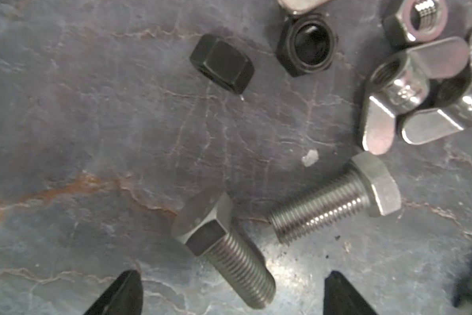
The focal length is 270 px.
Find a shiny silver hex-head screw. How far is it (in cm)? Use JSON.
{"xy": [365, 189], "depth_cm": 10.5}
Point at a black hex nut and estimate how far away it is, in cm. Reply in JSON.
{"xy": [217, 58], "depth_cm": 9.0}
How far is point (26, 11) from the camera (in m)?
0.099
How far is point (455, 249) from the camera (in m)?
0.138
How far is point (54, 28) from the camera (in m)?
0.101
